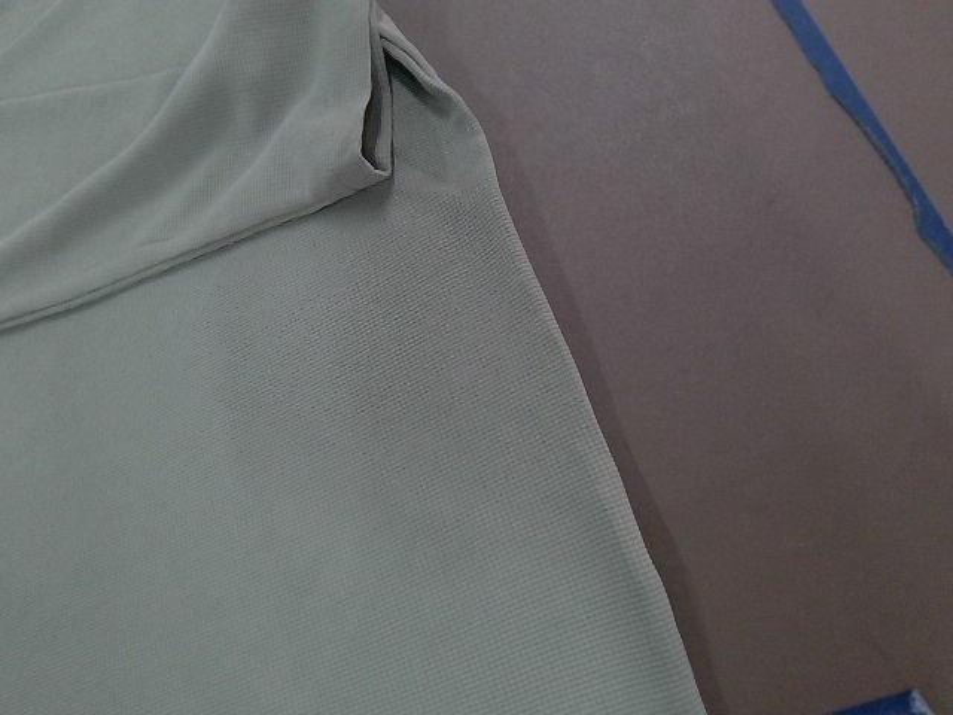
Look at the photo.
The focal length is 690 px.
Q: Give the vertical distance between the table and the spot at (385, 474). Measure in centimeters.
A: 0cm
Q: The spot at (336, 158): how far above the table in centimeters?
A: 2cm
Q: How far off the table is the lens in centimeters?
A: 26cm
